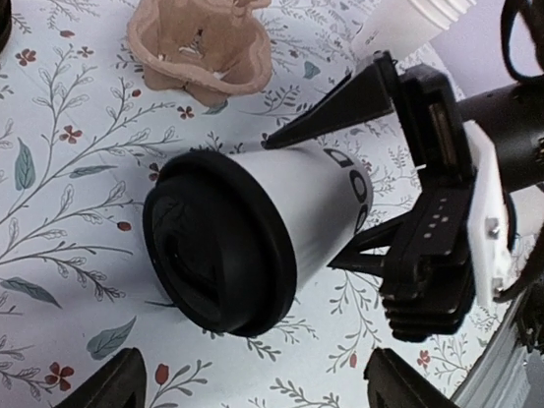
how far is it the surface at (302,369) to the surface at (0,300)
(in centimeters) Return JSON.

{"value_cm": 18.0}

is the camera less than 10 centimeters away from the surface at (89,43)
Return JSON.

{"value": false}

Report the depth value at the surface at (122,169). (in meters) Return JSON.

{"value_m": 0.189}

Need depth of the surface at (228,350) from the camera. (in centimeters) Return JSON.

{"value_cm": 17.9}

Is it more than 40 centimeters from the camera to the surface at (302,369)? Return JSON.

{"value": false}

